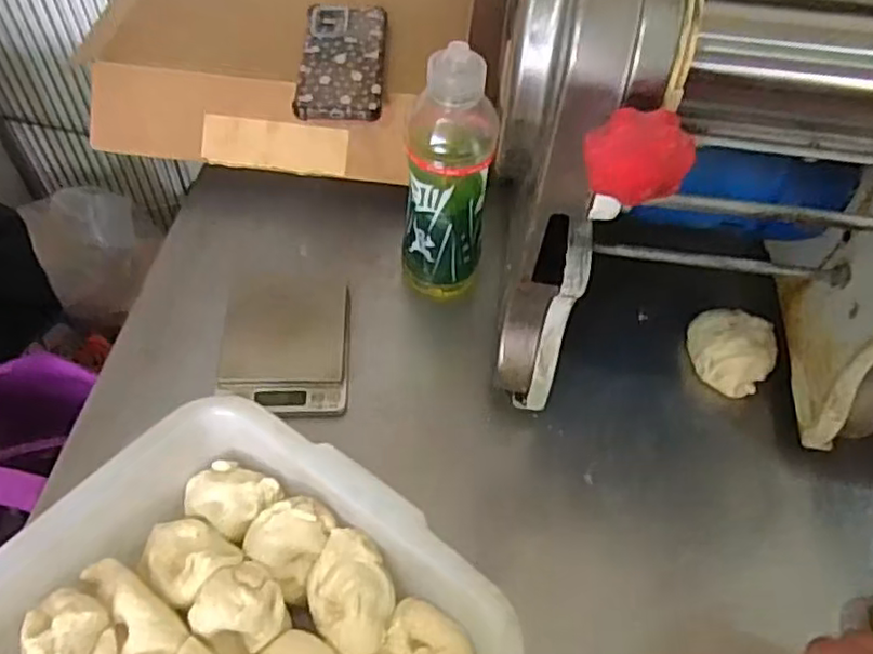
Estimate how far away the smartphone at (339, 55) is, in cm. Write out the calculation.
Edge pixels: (337, 5), (337, 121)
Real size across the view: about 11.0 cm
Apparent size = 121 - 5 = 116 px
Focal length: about 720 px
Distance from the camera = focal length * real size / apparent size = 720 * 11.0 / 116 = 68.3 cm
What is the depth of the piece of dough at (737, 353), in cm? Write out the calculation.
Edge pixels: (686, 351), (778, 351)
Real size across the view: about 7.7 cm
Apparent size = 778 - 686 = 92 px
Distance from the camera = focal length * real size / apparent size = 720 * 7.7 / 92 = 60.3 cm
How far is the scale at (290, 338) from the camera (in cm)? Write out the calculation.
Edge pixels: (285, 275), (284, 416)
Real size across the view: about 12.0 cm
Apparent size = sqrt((285 - 284)^2 + (416 - 275)^2) = 141 px
Distance from the camera = focal length * real size / apparent size = 720 * 12.0 / 141 = 61.3 cm
